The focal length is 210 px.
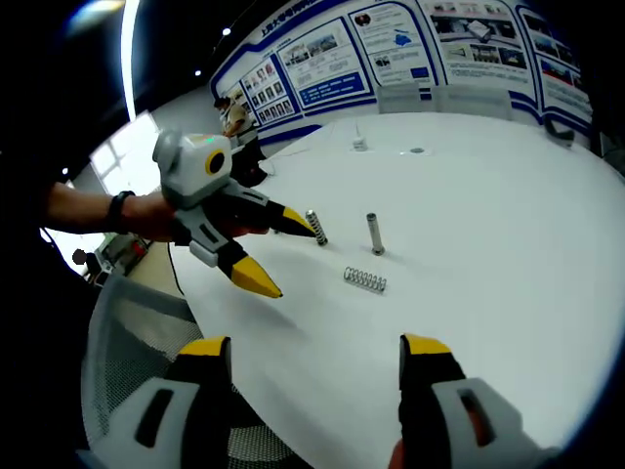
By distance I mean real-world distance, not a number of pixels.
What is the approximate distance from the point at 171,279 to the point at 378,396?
2535 mm

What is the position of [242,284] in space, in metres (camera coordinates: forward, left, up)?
(0.173, 0.066, -0.038)

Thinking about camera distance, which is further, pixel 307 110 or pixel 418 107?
pixel 307 110

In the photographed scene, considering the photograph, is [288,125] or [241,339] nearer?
[241,339]

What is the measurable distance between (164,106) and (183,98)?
47.0cm

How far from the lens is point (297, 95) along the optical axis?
239.4cm

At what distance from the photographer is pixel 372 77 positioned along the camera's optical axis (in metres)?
1.635

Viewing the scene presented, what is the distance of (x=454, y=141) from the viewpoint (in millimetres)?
438

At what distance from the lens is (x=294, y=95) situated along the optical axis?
2.421m

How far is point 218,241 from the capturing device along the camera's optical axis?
17.4 cm

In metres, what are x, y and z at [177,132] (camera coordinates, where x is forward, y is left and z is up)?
(0.146, 0.136, 0.108)

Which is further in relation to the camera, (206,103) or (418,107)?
(206,103)

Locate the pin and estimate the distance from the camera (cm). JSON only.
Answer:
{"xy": [373, 235], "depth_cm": 23.8}

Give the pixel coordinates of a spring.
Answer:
(314, 228)

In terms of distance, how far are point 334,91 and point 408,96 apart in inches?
40.92

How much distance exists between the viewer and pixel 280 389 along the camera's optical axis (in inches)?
6.49

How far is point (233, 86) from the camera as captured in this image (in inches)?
114.12

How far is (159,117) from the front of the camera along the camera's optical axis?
2.784 meters

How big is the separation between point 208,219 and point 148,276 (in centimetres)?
326.4
